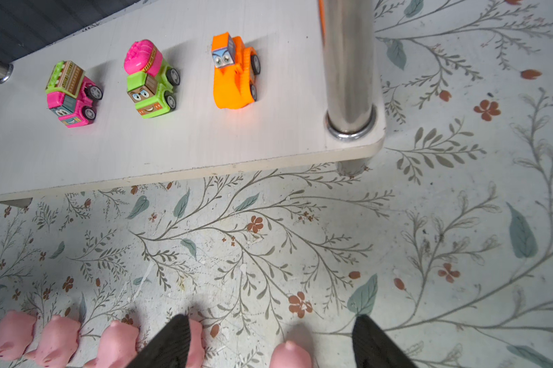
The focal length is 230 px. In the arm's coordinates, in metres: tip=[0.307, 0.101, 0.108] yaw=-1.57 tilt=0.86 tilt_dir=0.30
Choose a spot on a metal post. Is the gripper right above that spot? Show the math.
Metal post: pixel (347, 16)
Going straight down, the gripper lands at: (307, 305)
Offset right in the picture ≈ 0.042 m
Offset up in the picture ≈ 0.095 m
Picture right, in the arm's axes = (cos(yaw), sin(yaw)) = (cos(-1.57), sin(-1.57)) = (0.001, -1.000)
Picture up, in the arm's axes = (-sin(yaw), cos(yaw)) = (1.000, 0.001)
Move = offset right * picture right + offset up * picture up = 0.042 * (0.001, -1.000) + 0.095 * (1.000, 0.001) = (0.095, -0.042) m
Goal = tip + move = (0.307, 0.101) + (0.095, -0.042) = (0.402, 0.059) m
Distance to move = sqrt(0.095^2 + (-0.042)^2) = 0.104 m
Lined up (within 0.02 m)? 0.104 >= 0.02, so no
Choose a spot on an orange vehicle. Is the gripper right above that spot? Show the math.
Orange vehicle: pixel (237, 63)
Going straight down, the gripper lands at: (307, 305)
Offset right in the picture ≈ -0.024 m
Offset up in the picture ≈ 0.147 m
Picture right, in the arm's axes = (cos(yaw), sin(yaw)) = (cos(-1.57), sin(-1.57)) = (0.001, -1.000)
Picture up, in the arm's axes = (-sin(yaw), cos(yaw)) = (1.000, 0.001)
Move = offset right * picture right + offset up * picture up = -0.024 * (0.001, -1.000) + 0.147 * (1.000, 0.001) = (0.147, 0.024) m
Goal = tip + move = (0.307, 0.101) + (0.147, 0.024) = (0.454, 0.125) m
Distance to move = sqrt(0.147^2 + 0.024^2) = 0.149 m
Lined up (within 0.02 m)? 0.149 >= 0.02, so no
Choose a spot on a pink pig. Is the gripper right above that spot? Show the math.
Pink pig: pixel (54, 351)
Going straight down, the gripper lands at: (307, 305)
Offset right in the picture ≈ -0.248 m
Offset up in the picture ≈ -0.044 m
Picture right, in the arm's axes = (cos(yaw), sin(yaw)) = (cos(-1.57), sin(-1.57)) = (0.001, -1.000)
Picture up, in the arm's axes = (-sin(yaw), cos(yaw)) = (1.000, 0.001)
Move = offset right * picture right + offset up * picture up = -0.248 * (0.001, -1.000) + (-0.044) * (1.000, 0.001) = (-0.044, 0.248) m
Goal = tip + move = (0.307, 0.101) + (-0.044, 0.248) = (0.263, 0.349) m
Distance to move = sqrt((-0.044)^2 + 0.248^2) = 0.252 m
Lined up (within 0.02 m)? 0.252 >= 0.02, so no
